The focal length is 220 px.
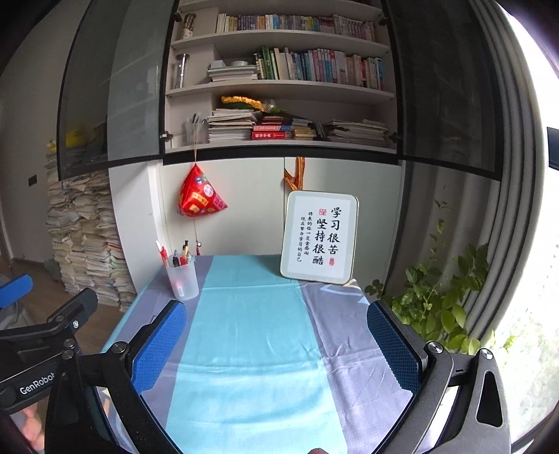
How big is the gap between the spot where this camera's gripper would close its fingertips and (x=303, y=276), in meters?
0.450

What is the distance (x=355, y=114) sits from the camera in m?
0.973

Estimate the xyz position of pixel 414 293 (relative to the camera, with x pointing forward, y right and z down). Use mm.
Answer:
(562, 427, 172)

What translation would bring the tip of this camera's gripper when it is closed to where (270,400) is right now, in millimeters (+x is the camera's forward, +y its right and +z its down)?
(132, -11, 209)

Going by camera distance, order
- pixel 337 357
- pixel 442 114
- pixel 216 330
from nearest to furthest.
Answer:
pixel 337 357 → pixel 216 330 → pixel 442 114

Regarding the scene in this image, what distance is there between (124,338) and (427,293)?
810mm

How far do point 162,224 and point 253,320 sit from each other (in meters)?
0.670

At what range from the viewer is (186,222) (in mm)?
871

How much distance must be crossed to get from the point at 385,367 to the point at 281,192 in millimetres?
701

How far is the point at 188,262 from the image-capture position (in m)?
0.459

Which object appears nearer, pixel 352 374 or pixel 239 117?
pixel 352 374

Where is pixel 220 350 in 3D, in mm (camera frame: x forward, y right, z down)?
(353, -105, 207)

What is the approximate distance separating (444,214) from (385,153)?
36.4 cm

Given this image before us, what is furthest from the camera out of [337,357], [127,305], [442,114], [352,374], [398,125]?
[127,305]

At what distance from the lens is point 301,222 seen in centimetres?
57.9

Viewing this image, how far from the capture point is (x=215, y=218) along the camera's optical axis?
0.869 metres

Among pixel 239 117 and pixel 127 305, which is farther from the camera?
pixel 127 305

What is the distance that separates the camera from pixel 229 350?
0.354 m

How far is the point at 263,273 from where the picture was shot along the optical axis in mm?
603

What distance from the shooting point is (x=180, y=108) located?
2.492ft

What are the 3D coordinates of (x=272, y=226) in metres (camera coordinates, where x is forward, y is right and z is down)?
(0.893, -0.021, -0.049)

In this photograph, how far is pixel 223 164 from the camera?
785 mm

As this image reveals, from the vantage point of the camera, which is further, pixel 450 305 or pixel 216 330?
pixel 450 305

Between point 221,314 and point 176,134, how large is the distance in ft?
2.609

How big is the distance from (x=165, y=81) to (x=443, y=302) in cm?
134.1

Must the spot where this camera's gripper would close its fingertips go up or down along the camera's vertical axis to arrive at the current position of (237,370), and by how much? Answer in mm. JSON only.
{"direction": "down", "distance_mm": 187}

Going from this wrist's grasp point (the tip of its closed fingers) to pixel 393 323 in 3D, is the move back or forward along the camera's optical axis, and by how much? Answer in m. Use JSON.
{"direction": "back", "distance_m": 0.048}
